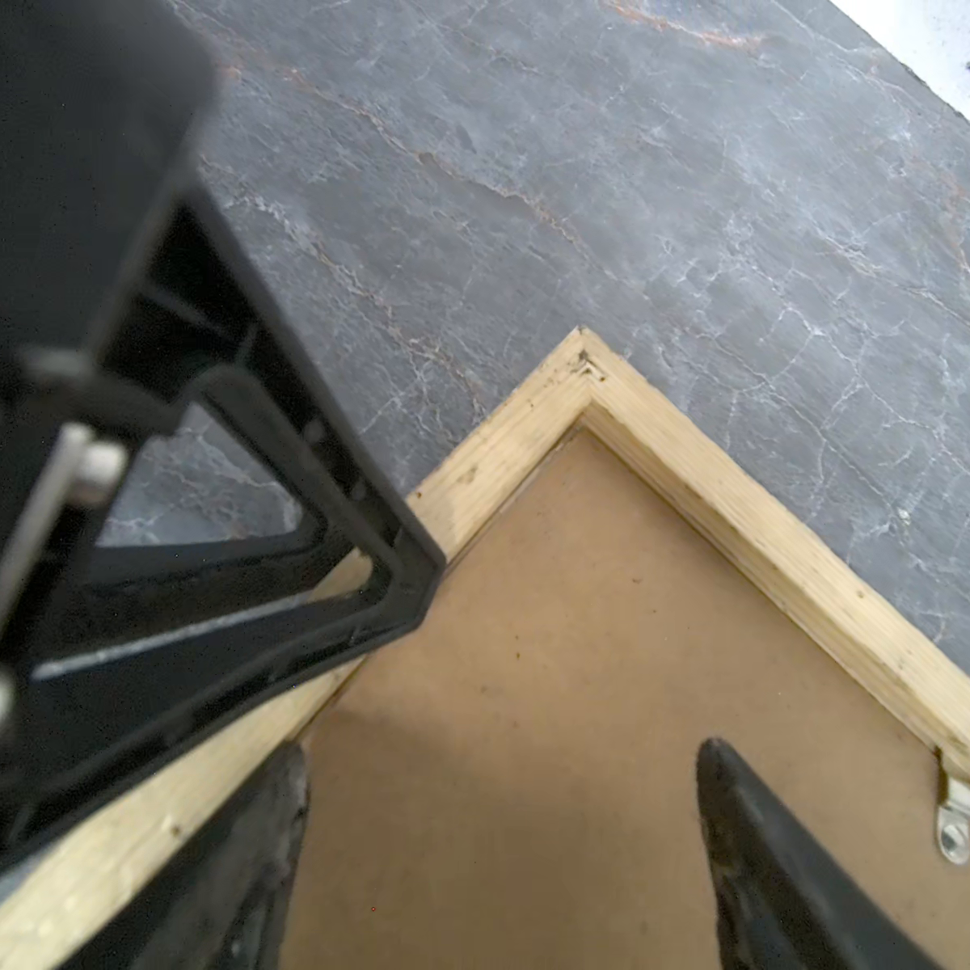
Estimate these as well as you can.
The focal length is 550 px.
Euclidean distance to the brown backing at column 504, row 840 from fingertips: 0.021 m.
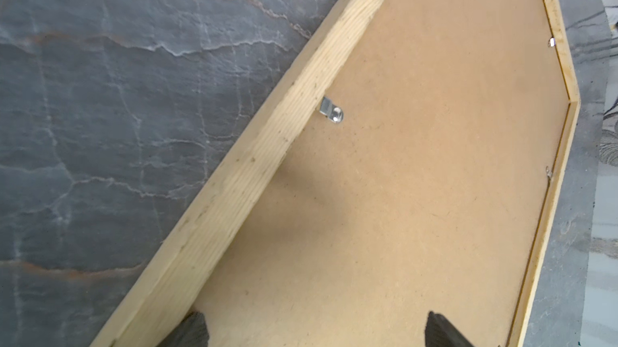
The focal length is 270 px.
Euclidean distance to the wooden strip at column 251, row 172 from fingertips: 0.059 m.
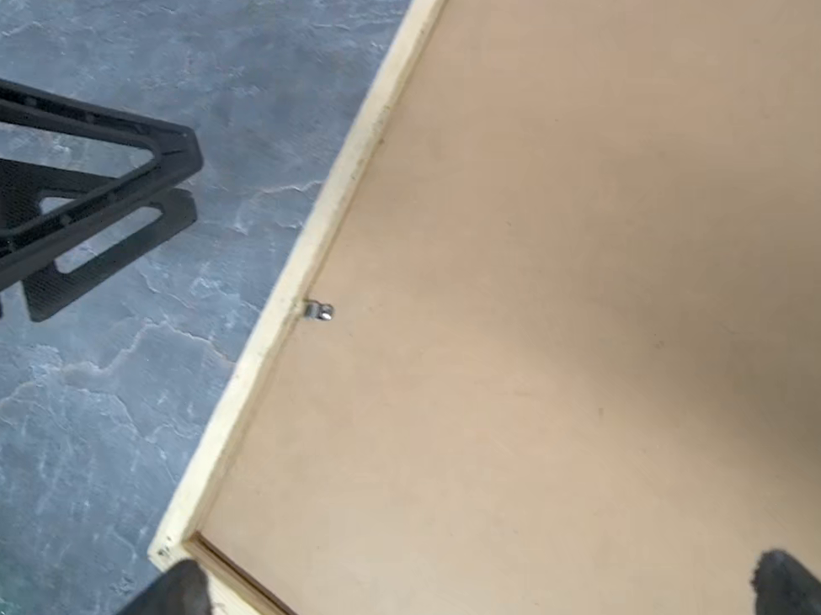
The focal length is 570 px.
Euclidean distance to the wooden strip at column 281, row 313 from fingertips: 0.233 m.
